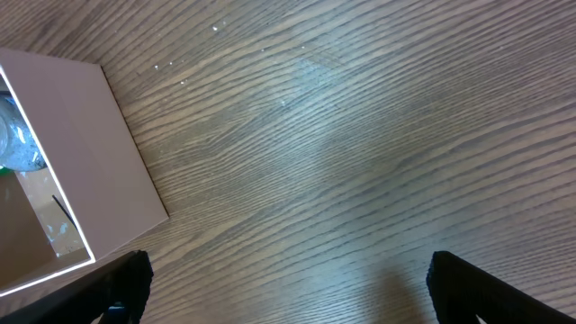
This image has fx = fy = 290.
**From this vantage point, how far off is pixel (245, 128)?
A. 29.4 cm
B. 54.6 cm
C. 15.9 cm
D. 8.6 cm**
A. 29.4 cm

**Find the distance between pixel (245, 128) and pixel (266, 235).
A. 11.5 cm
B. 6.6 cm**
A. 11.5 cm

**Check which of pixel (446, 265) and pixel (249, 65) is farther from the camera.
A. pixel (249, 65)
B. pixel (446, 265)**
A. pixel (249, 65)

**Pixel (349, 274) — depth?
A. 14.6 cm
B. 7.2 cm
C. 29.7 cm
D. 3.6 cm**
C. 29.7 cm

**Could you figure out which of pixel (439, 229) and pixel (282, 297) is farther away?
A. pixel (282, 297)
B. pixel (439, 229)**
A. pixel (282, 297)

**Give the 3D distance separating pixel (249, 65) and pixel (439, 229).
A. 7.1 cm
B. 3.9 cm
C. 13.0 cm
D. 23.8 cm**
D. 23.8 cm

